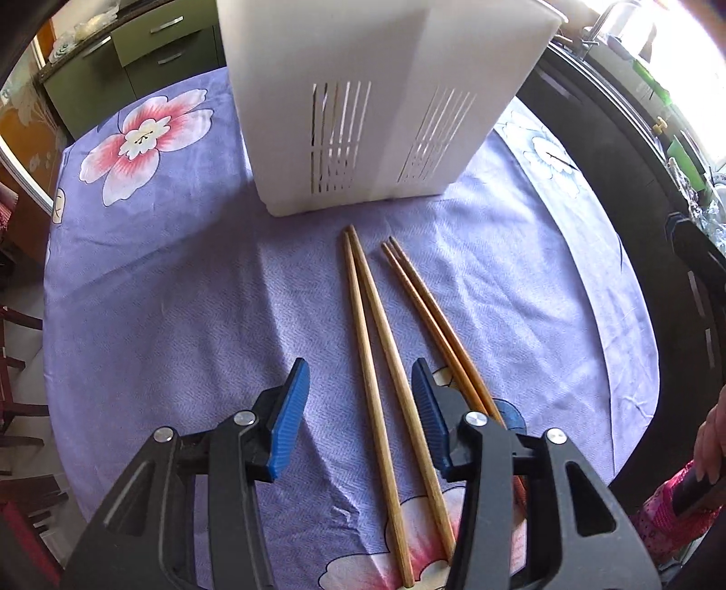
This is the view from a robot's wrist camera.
Depth comparison of the point at (516, 261) and the point at (422, 112): the farther is the point at (516, 261).
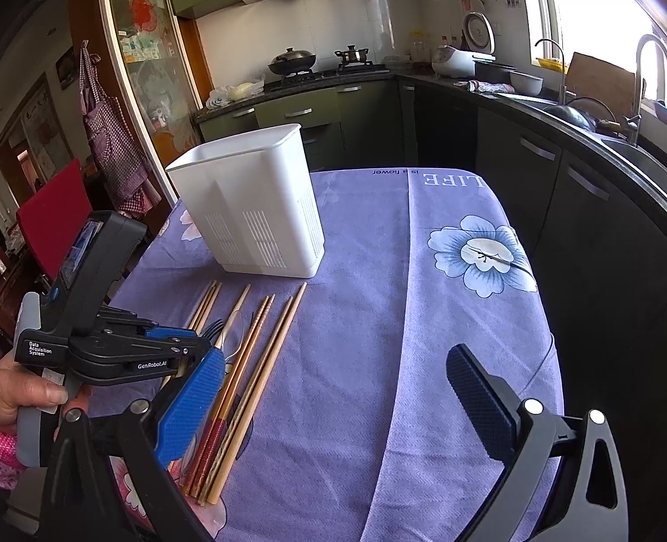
Depth comparison of the point at (237, 117) and the point at (442, 331): the farther is the point at (237, 117).
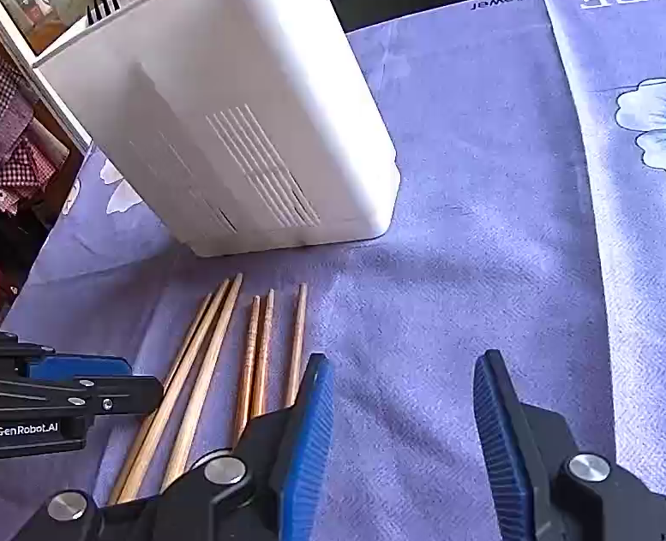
Depth comparison of the point at (87, 259) and the point at (388, 530): the farther is the point at (87, 259).
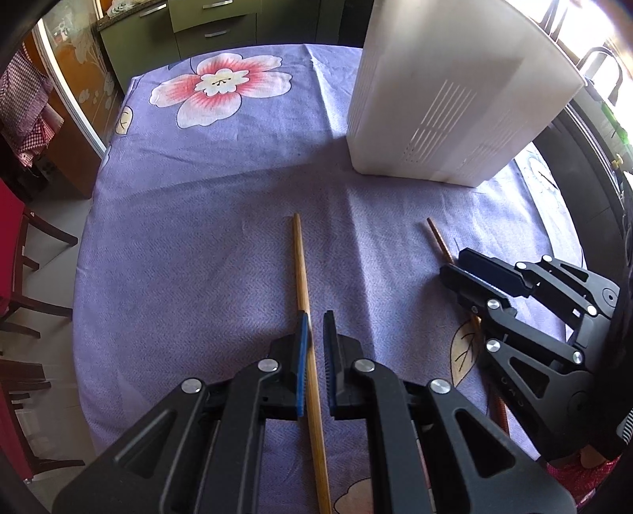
Depth comparison of the point at (488, 105) and the point at (384, 220): the farther is the point at (384, 220).
